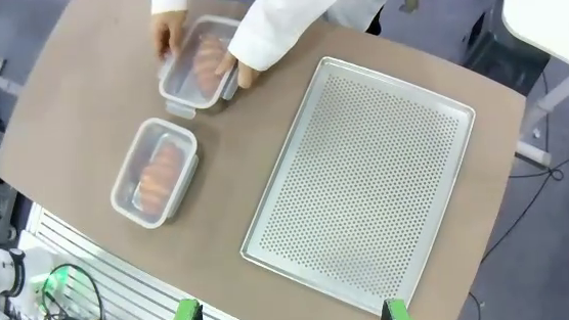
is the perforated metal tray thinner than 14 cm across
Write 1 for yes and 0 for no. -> 0
